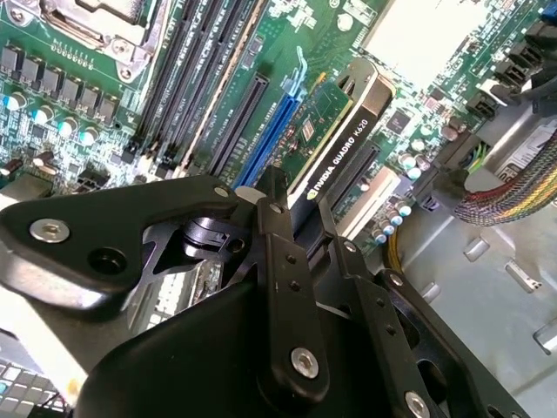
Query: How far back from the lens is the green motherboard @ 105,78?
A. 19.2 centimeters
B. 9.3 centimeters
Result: A
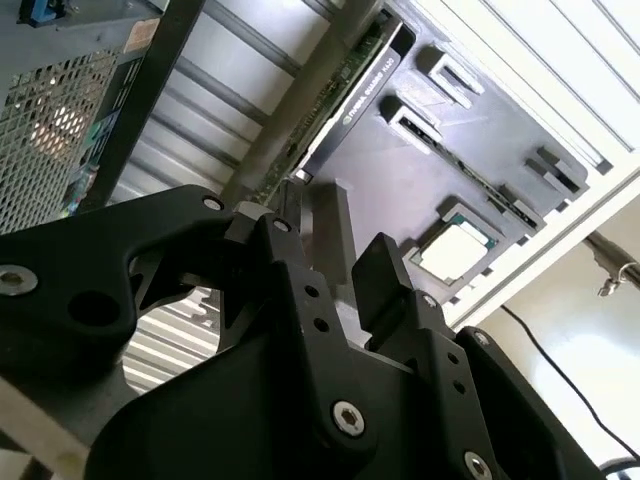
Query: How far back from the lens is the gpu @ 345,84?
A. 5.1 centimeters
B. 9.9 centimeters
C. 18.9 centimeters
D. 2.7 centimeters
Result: C
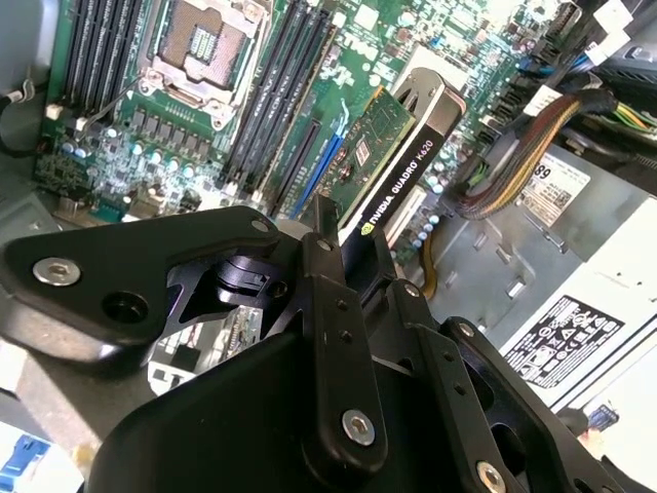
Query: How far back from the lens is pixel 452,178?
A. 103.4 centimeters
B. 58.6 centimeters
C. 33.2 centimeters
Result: C
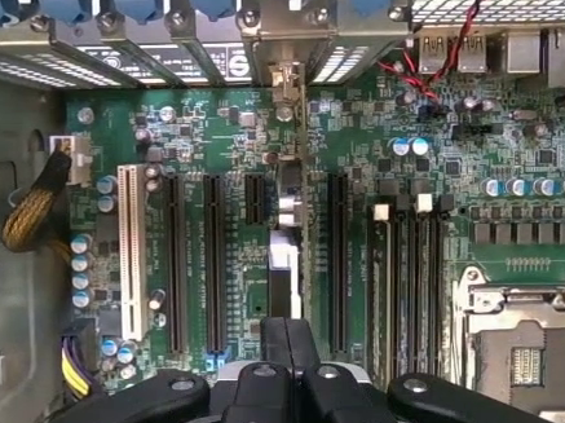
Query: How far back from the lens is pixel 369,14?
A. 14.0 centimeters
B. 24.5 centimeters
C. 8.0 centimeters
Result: A
